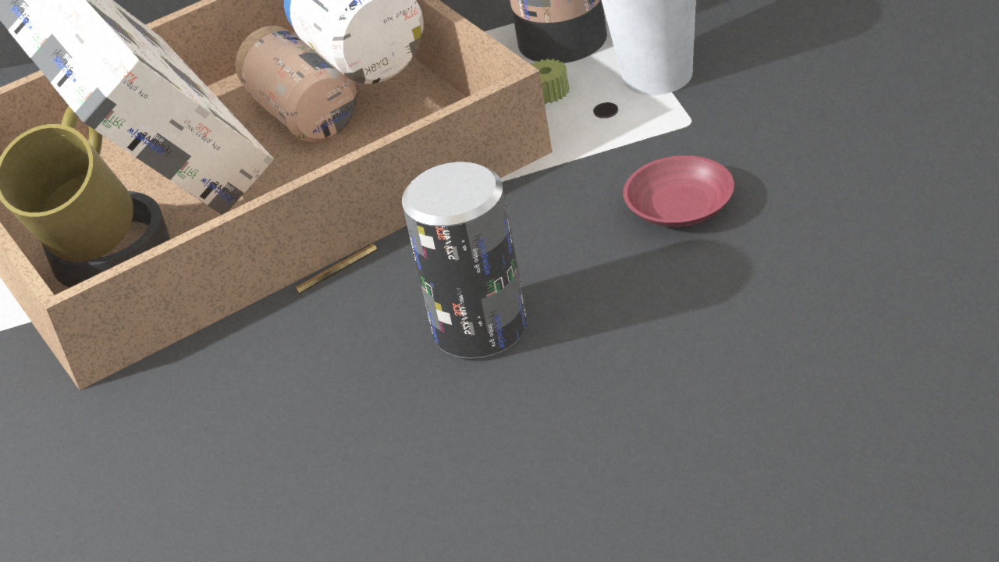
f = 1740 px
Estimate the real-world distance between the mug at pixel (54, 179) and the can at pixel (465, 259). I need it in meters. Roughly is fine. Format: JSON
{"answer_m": 0.4}

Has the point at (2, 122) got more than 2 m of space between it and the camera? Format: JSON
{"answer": false}

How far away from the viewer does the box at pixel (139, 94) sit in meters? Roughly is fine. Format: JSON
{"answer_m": 1.2}

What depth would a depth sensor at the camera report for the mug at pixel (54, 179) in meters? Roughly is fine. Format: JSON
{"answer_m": 1.3}

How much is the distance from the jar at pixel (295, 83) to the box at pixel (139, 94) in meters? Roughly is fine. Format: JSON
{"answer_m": 0.2}

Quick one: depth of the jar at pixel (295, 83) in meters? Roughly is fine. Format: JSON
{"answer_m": 1.4}

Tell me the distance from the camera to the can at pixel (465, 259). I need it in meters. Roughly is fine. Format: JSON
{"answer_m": 1.1}

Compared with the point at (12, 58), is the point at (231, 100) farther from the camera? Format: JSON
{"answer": false}

